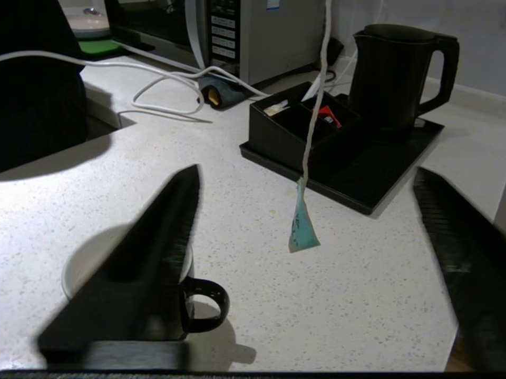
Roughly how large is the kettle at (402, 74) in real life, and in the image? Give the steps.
True span ≈ 17.3 cm
Edges: (396, 131), (408, 26)
Span in the image = √((408 - 396)² + (131 - 26)²) = 106 px
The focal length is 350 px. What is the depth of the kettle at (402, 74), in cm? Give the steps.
Distance from the camera = focal length · true span / span in the image = 350 · 17.3 / 106 = 57.1 cm
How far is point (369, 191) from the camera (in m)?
0.493
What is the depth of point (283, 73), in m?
0.875
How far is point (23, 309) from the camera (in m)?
0.316
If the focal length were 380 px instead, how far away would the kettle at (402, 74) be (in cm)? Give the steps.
Distance from the camera = focal length · true span / span in the image = 380 · 17.3 / 106 = 62.0 cm
